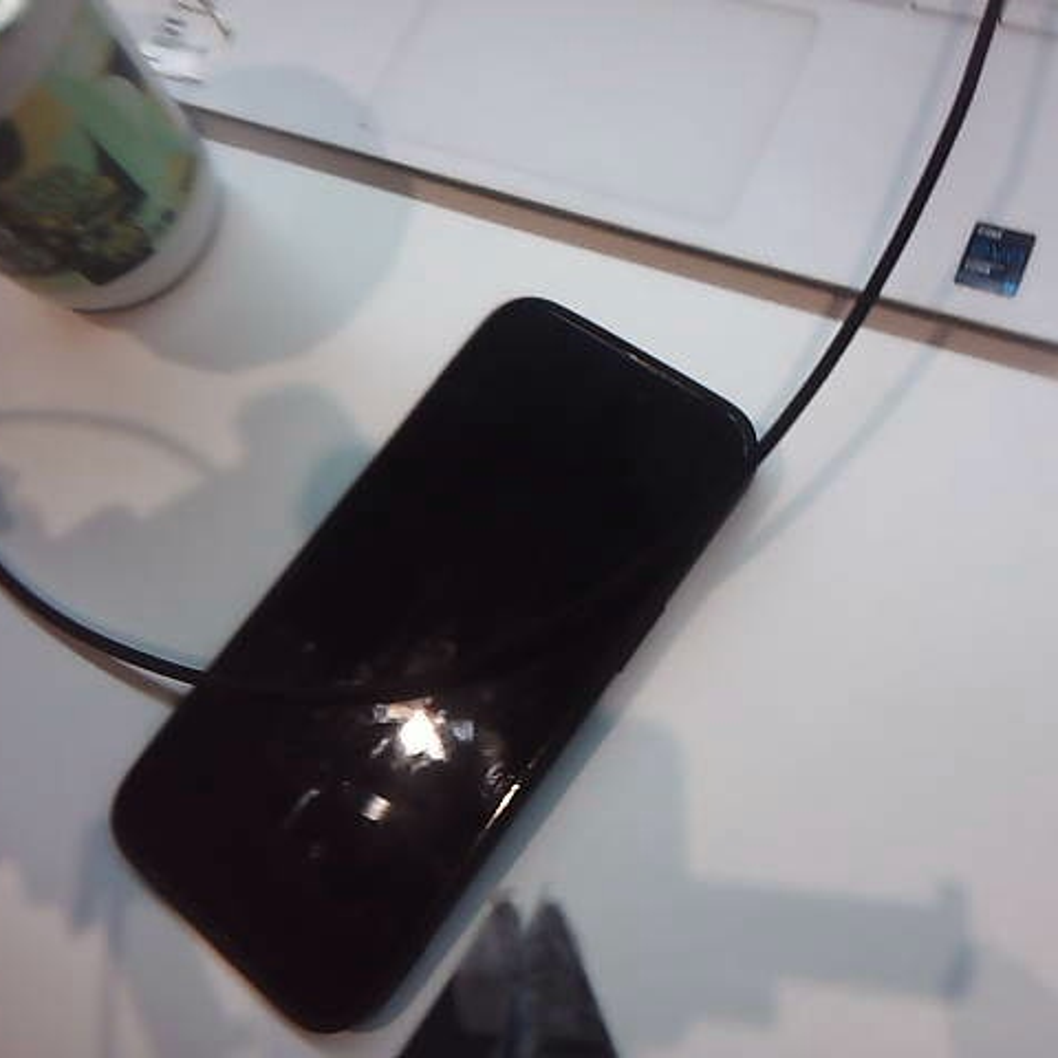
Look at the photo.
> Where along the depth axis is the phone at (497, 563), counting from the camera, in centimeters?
23.1 centimeters
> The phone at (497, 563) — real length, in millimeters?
163 millimeters
